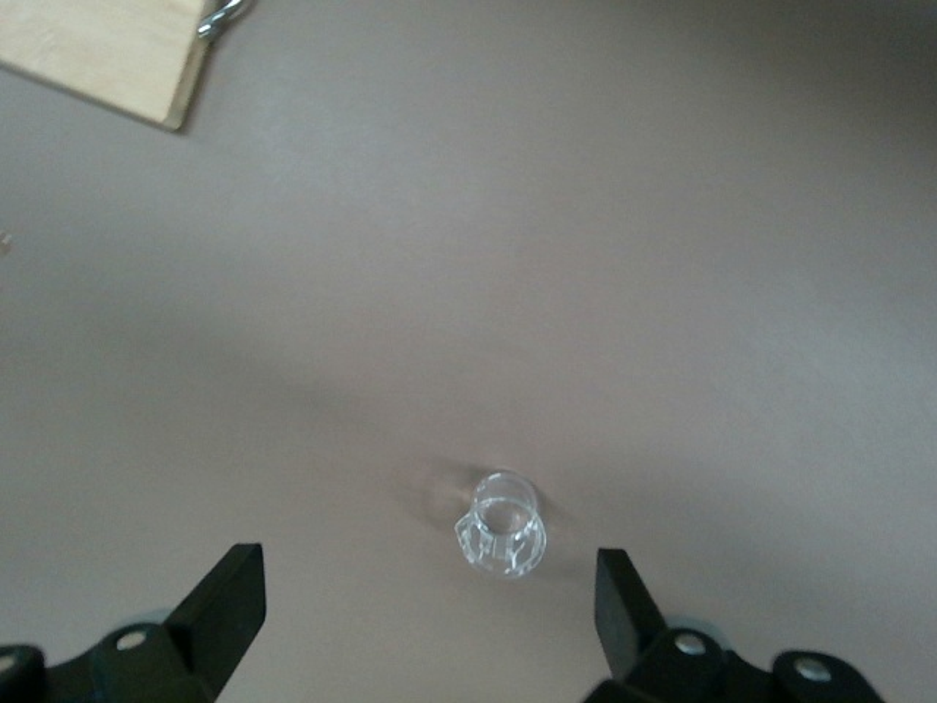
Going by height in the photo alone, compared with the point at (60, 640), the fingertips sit higher.
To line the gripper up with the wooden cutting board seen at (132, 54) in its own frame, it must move 22.6 cm up.
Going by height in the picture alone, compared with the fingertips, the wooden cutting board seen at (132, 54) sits higher.
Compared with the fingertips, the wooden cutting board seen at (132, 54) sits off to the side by 20.4 cm to the left.
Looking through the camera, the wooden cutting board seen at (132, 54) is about 35.8 cm away.
